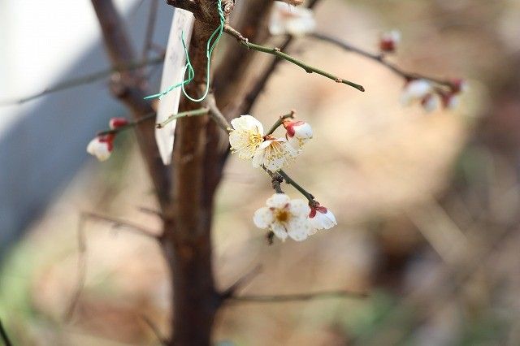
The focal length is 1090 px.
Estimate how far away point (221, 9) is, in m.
0.45
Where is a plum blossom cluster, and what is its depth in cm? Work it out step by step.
Pixel: (273, 162)
Edges: (252, 116), (304, 240)
Size in pixels = sqrt((304 - 252)^2 + (240 - 116)^2) = 134 px
Actual size ≈ 5.7 cm
Distance = focal length * actual size / size in pixels = 1090 * 5.7 / 134 = 46.4 cm
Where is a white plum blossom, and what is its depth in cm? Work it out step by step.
Pixel: (284, 218)
Edges: (257, 209), (311, 227)
Size in pixels = sqrt((311 - 257)^2 + (227 - 209)^2) = 57 px
Actual size ≈ 2.5 cm
Distance = focal length * actual size / size in pixels = 1090 * 2.5 / 57 = 47.8 cm
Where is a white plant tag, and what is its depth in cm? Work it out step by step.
Pixel: (173, 78)
Edges: (163, 162), (183, 10)
Size in pixels = sqrt((183 - 163)^2 + (162 - 10)^2) = 153 px
Actual size ≈ 7.2 cm
Distance = focal length * actual size / size in pixels = 1090 * 7.2 / 153 = 51.3 cm
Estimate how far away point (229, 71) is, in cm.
61.1
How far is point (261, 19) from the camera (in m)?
0.60
